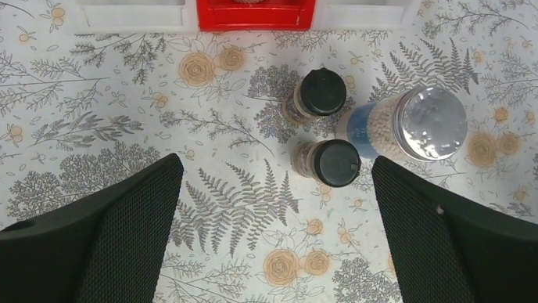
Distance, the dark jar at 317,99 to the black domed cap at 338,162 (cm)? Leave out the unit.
6
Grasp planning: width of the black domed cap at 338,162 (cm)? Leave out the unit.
4
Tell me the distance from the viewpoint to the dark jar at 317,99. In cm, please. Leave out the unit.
29
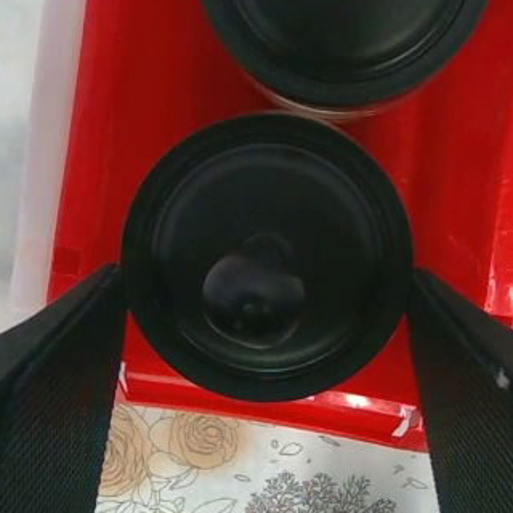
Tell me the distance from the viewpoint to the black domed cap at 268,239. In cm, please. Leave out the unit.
12
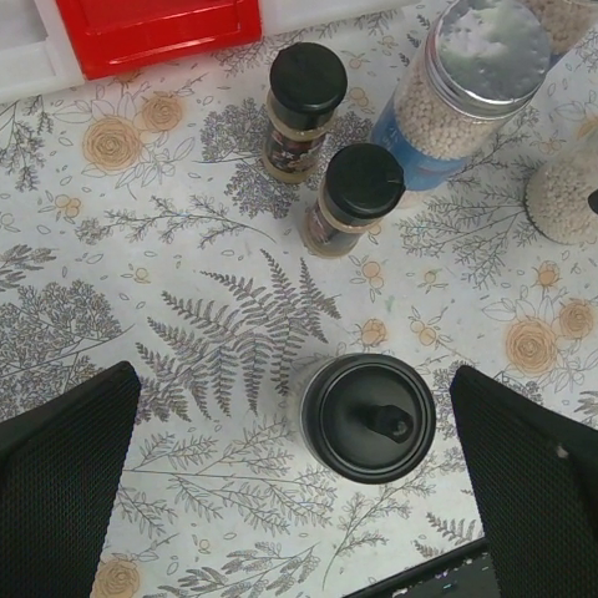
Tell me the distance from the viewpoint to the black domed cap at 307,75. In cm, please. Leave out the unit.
28
